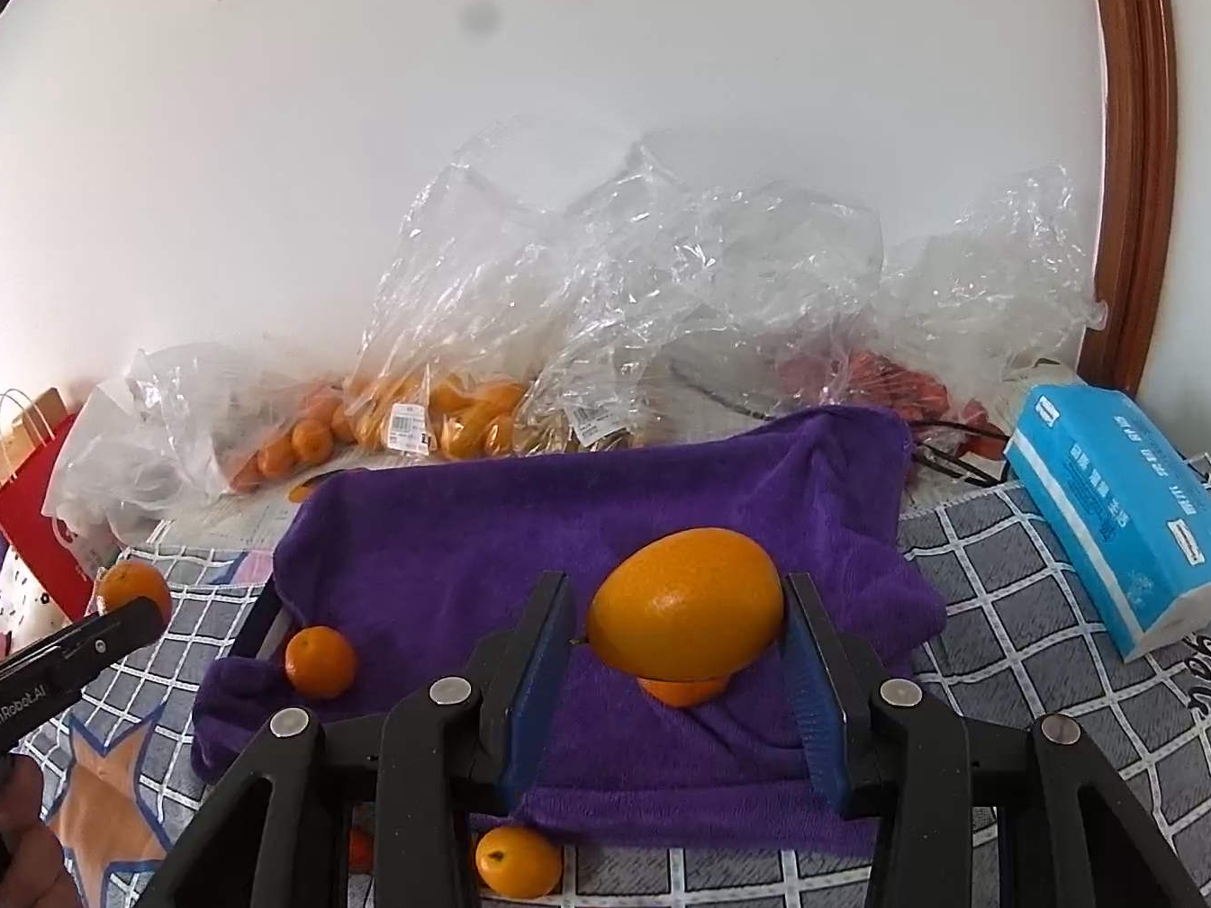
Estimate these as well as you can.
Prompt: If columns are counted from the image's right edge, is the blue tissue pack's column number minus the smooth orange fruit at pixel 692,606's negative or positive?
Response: Negative.

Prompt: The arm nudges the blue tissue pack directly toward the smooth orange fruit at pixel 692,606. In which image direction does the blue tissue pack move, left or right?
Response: Left.

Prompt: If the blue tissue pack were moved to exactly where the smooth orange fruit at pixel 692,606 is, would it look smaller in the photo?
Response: No.

